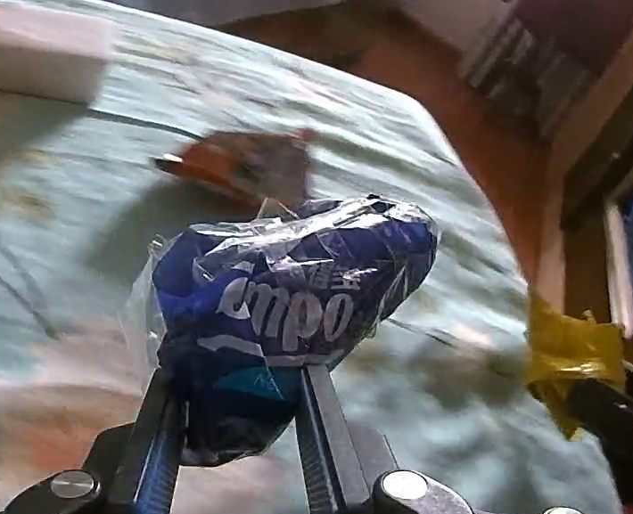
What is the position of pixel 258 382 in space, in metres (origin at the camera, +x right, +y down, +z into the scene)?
(-0.011, 0.025, 0.107)

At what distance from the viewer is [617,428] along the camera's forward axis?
18.7 cm

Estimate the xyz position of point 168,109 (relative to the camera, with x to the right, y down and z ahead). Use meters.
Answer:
(-0.079, -0.081, 0.285)

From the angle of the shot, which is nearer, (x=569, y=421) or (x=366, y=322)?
(x=366, y=322)

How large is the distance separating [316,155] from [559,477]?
220 mm

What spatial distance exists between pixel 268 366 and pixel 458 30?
2763mm

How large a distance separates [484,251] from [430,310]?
0.278ft

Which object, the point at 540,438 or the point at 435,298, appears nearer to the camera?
the point at 540,438

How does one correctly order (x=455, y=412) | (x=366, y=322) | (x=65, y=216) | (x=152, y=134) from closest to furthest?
1. (x=366, y=322)
2. (x=65, y=216)
3. (x=455, y=412)
4. (x=152, y=134)

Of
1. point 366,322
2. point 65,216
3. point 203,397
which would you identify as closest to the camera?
point 203,397

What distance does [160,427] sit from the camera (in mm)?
92

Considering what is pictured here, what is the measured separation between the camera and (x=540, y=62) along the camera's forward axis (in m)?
2.281

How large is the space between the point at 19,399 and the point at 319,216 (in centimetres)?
10.5

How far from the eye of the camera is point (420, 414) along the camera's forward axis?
0.220m

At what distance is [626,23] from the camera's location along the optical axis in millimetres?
1790

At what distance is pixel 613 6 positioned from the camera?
1.779m

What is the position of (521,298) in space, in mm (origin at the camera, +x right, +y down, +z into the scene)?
(125, 25, 319)

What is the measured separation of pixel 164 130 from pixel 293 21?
0.948m

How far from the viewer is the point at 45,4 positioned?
0.304 meters

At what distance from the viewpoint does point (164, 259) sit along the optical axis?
0.370 feet

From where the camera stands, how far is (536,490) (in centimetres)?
22.1

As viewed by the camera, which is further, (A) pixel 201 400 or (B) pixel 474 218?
(B) pixel 474 218

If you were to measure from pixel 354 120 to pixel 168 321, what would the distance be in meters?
0.293
